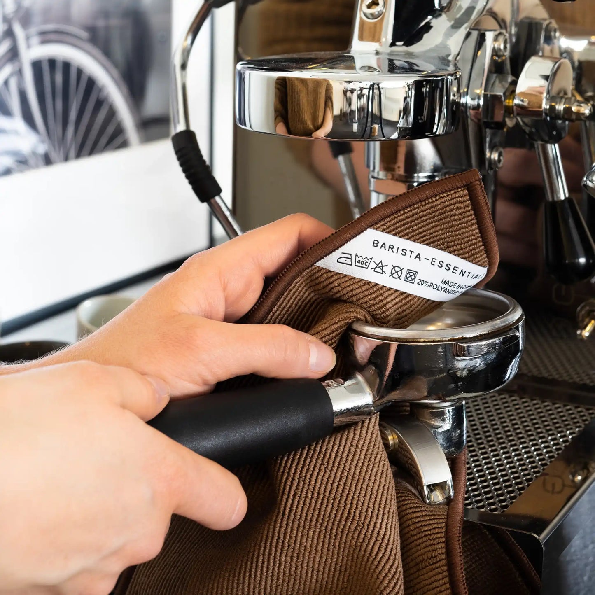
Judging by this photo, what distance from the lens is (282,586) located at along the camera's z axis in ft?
0.83

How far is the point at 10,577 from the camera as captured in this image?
0.20m

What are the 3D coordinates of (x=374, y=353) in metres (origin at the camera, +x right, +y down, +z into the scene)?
(0.03, 0.02, 0.26)

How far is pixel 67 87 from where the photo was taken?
800 millimetres

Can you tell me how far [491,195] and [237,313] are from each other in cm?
17

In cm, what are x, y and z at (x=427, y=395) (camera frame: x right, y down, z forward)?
(5, 3, 26)

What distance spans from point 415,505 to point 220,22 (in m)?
0.84

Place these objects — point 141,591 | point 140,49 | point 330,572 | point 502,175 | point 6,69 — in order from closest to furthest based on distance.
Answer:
point 330,572 → point 141,591 → point 502,175 → point 6,69 → point 140,49

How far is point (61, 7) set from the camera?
0.77 metres

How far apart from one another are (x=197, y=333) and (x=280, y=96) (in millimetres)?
101

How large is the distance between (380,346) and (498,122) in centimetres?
15

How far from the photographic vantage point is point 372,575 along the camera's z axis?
25cm

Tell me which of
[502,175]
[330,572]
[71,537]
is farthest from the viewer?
[502,175]

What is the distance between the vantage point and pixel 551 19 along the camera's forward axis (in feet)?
1.26

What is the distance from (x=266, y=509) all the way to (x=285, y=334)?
0.20 ft

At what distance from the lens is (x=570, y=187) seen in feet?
1.38

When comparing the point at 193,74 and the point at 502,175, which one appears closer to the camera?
the point at 502,175

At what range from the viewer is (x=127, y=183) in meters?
0.90

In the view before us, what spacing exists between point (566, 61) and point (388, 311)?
0.50ft

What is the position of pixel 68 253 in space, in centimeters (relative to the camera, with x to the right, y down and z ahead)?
(-25, -5, 83)

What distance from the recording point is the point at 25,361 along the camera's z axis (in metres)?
0.40

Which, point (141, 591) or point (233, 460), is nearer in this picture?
point (233, 460)
